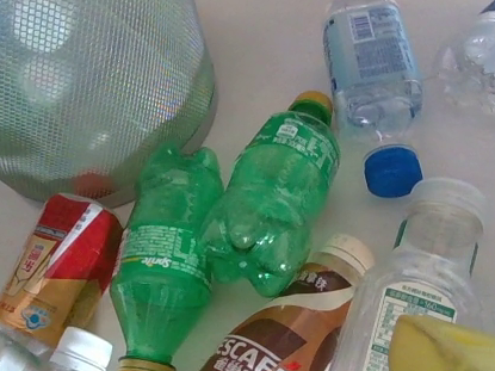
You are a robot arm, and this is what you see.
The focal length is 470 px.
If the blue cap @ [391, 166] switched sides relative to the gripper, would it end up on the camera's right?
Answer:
no
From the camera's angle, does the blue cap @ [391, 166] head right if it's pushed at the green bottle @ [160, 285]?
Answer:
no
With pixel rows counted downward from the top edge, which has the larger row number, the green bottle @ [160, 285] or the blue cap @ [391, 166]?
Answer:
the green bottle
